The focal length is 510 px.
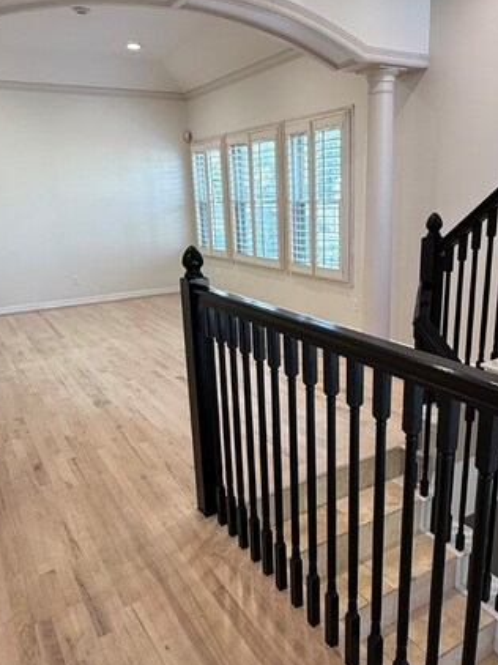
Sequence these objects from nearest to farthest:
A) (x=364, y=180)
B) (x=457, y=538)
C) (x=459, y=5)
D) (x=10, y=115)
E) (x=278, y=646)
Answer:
(x=278, y=646)
(x=457, y=538)
(x=459, y=5)
(x=364, y=180)
(x=10, y=115)

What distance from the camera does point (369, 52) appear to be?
3.54 m

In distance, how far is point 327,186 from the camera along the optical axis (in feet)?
16.7

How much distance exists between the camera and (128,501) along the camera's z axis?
8.23 feet

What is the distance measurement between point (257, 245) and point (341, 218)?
1.66m

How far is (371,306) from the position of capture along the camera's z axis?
4099mm

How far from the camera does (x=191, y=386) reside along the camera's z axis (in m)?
2.23

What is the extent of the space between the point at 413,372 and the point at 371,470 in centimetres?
171

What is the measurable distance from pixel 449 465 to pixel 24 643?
1.55 metres

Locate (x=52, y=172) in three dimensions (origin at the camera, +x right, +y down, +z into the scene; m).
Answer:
(-2.52, -2.07, 6.95)

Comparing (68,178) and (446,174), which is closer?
(446,174)

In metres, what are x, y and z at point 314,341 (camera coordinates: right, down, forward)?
(0.18, 0.03, 1.38)

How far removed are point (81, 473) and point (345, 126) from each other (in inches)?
146

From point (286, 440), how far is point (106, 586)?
4.52ft

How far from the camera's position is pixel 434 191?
393 cm

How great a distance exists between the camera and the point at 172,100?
7.48m

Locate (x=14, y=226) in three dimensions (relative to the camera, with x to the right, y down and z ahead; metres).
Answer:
(-2.97, -1.35, 6.84)

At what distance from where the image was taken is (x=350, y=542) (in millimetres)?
1462

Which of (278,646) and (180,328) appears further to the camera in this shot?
(180,328)

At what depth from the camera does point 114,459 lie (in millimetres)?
2944

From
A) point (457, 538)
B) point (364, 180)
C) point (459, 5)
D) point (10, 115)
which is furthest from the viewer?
point (10, 115)

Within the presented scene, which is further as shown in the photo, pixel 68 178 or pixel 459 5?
pixel 68 178

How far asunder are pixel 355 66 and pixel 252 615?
3.57 metres
